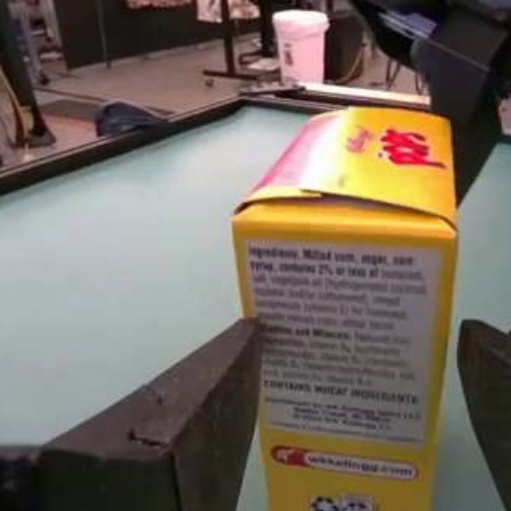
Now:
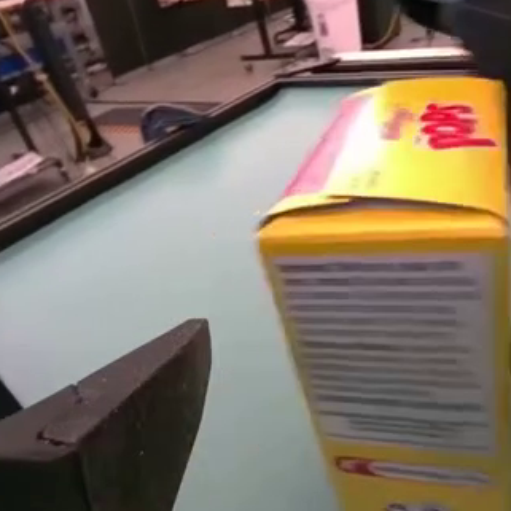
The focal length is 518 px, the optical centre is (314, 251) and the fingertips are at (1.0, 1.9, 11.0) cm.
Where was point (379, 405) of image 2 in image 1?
[323, 393]
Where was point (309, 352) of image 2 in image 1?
[265, 337]
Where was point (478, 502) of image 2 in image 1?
[401, 496]
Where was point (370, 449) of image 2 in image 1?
[307, 439]
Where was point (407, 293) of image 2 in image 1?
[363, 284]
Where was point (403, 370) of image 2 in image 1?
[349, 359]
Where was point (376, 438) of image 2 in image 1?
[315, 428]
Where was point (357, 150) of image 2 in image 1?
[326, 156]
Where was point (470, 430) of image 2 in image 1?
[403, 422]
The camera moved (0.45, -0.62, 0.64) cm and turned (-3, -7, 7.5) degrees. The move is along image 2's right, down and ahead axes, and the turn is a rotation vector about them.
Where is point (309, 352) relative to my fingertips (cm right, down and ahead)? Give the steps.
Same point in image 1: (265, 337)
Lens distortion: small
Without the rotation = (265, 337) rotated by (3, 7, -7.5) degrees = (338, 311)
Parallax in y = 311 − 352 = -41 px
Pixels from centre = 311 − 251 = 60 px
Depth = (focal length × move down − pixels from centre × move ahead) / parallax = (518 × (-0.62) − 60 × 0.64) / (-41) = (-321.16 − 38.4) / (-41) = -359.56 / (-41) = 8.8 cm
Right of the camera = (x − centre x) × depth / focal length = (309 − 314) × 8.8 / 518 = -0.1 cm
Down from the camera = (y − centre y) × depth / focal length = (352 − 251) × 8.8 / 518 = 1.7 cm
Offset = (right, down, depth) − fingertips = (-0.1, 1.7, 8.8) − (1.0, 1.9, 11.0) = (-1.1, -0.2, -2.2) cm
Between the fingers? yes
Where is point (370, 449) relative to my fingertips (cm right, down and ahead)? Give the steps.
Same point in image 1: (307, 439)
Lens distortion: small
Without the rotation = (307, 439) rotated by (3, 7, -7.5) degrees = (393, 406)
Parallax in y = 406 − 449 = -43 px
Pixels from centre = 406 − 251 = 155 px
Depth = (focal length × move down − pixels from centre × move ahead) / parallax = (518 × (-0.62) − 155 × 0.64) / (-43) = (-321.16 − 99.2) / (-43) = -420.36 / (-43) = 9.8 cm
Right of the camera = (x − centre x) × depth / focal length = (370 − 314) × 9.8 / 518 = 1.1 cm
Down from the camera = (y − centre y) × depth / focal length = (449 − 251) × 9.8 / 518 = 3.7 cm
Offset = (right, down, depth) − fingertips = (1.1, 3.7, 9.8) − (1.0, 1.9, 11.0) = (0.1, 1.8, -1.2) cm
Between the fingers? maybe
